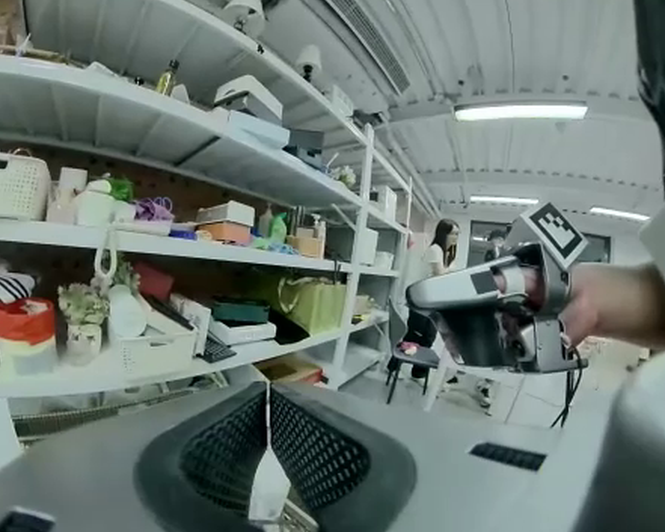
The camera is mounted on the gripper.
Prompt: depth of the spot at (104, 183)
Measure in cm. Answer in a sentence.
Response: It's 39.7 centimeters away.

Prompt: what is distance of the rack seen at (142, 110) to the camera
Measure in cm. Answer in a sentence.
Response: It's about 44.4 centimeters away.

Prompt: Let me know whether the spot at (103, 365) is farther from the camera than 21 centimeters.
Response: yes

Prompt: Which is the far one, the spot at (137, 288) or the spot at (454, 174)? Answer in a sentence.
Response: The spot at (454, 174) is the farther one.

